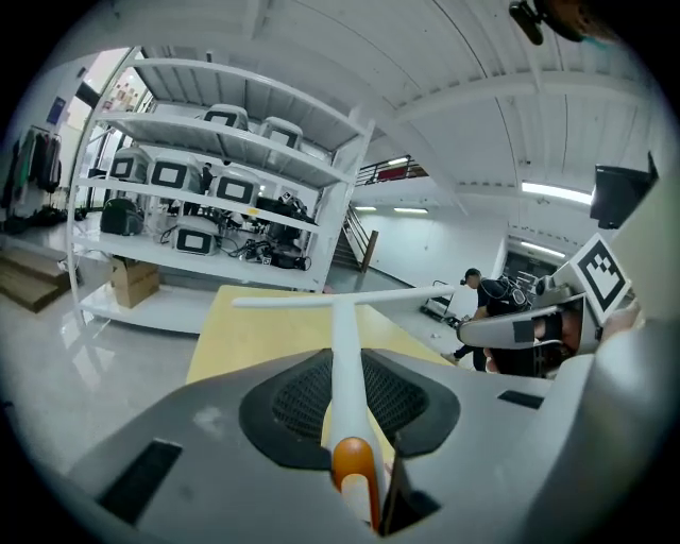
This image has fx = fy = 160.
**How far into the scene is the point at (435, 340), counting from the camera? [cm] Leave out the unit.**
218.7

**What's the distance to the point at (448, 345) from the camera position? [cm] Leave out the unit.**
210.8

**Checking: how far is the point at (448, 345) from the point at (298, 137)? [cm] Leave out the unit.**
312.1

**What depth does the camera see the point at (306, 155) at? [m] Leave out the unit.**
0.879

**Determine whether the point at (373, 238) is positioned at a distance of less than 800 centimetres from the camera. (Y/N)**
Y.

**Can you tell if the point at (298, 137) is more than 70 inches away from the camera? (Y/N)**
N.

